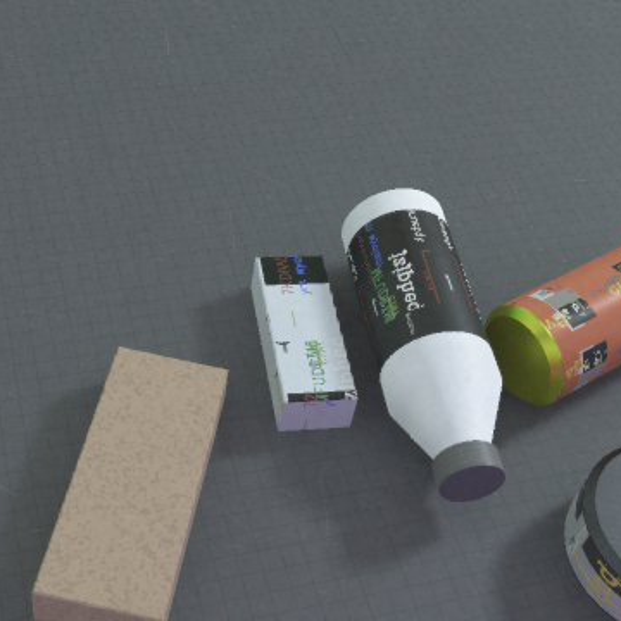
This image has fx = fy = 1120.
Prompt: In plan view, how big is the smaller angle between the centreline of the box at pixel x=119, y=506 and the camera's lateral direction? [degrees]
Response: 81°

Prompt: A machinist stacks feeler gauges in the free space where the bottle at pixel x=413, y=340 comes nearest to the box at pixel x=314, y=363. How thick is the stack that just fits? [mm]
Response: 13 mm

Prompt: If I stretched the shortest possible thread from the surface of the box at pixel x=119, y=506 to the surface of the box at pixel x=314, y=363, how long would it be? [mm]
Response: 23 mm

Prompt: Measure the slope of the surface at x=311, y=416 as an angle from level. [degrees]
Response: 90°

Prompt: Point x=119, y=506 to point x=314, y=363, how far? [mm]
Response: 119 mm

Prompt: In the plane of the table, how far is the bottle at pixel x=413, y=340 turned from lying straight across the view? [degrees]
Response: 80°

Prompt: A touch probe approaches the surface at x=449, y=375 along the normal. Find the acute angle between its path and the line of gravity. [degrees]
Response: 27°

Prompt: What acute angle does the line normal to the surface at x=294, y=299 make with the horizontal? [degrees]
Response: 90°

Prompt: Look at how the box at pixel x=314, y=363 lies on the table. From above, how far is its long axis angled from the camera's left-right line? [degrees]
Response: 80°

